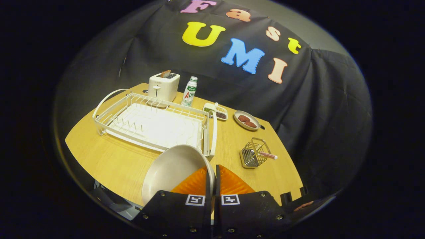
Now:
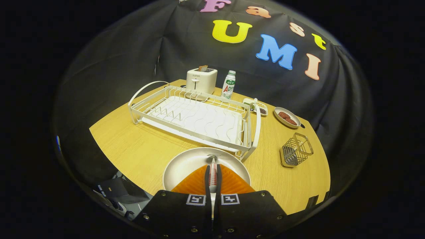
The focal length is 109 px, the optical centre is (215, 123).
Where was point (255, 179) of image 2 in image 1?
hidden
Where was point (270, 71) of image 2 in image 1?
[233, 75]
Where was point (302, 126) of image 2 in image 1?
[262, 127]
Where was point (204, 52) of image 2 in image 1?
[169, 55]
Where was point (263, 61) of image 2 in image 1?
[227, 65]
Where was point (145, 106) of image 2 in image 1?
[108, 117]
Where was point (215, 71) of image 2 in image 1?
[178, 76]
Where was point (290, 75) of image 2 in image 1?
[253, 79]
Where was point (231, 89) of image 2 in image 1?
[192, 95]
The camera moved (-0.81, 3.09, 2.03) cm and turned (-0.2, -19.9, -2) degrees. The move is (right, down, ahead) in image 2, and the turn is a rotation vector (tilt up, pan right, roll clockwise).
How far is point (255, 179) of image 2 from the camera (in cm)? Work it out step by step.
Match in image 1: hidden, so can't triangulate
Depth by eye: about 24.3 cm
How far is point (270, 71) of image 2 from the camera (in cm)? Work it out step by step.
Match in image 1: (233, 75)
Lens distortion: too large to triangulate
Depth by eye: about 70.4 cm
